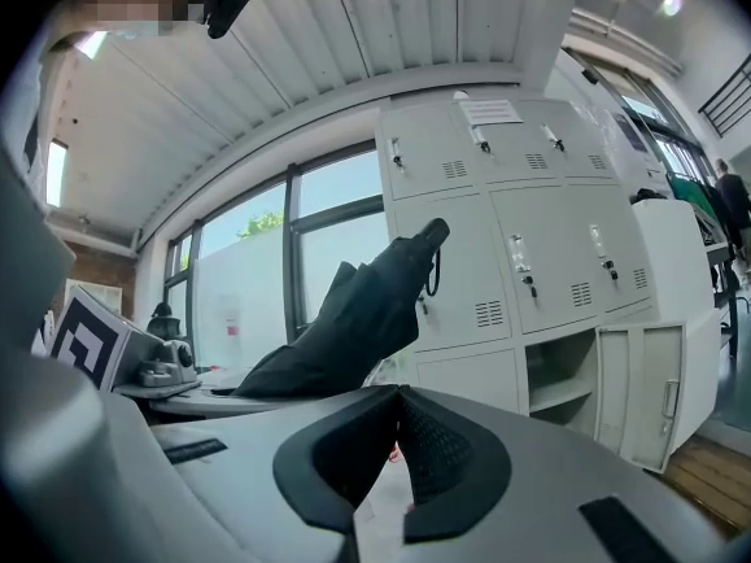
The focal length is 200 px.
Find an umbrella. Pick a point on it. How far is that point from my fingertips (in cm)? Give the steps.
Where the fingertips would meet: at (387, 376), depth ≈ 10.7 cm
Umbrella: at (354, 324), depth ≈ 13.2 cm
Ahead = object depth - fingertip depth = 13.2 - 10.7 = 2.5 cm
Right of the fingertips ≈ -2.4 cm
Down from the fingertips ≈ -2.5 cm
Total distance = √(ahead² + right² + down²) = √(2.5² + (-2.4)² + (-2.5)²) = 4.3 cm
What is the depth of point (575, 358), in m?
0.530
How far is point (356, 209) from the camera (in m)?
1.327
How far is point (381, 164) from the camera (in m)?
0.591
